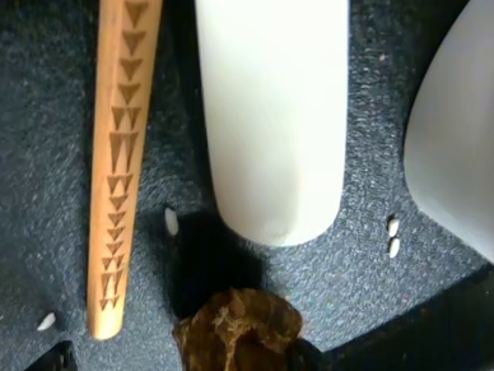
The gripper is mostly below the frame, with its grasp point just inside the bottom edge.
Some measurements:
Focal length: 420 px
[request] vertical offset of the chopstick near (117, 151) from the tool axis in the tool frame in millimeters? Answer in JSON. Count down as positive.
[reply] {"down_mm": -52}
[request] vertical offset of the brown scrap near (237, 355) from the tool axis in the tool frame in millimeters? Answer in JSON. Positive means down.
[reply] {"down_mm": -5}
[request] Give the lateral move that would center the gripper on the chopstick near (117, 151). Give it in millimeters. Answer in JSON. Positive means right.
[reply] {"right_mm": -10}
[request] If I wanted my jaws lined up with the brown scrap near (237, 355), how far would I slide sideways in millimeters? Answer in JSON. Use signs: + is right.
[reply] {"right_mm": 12}
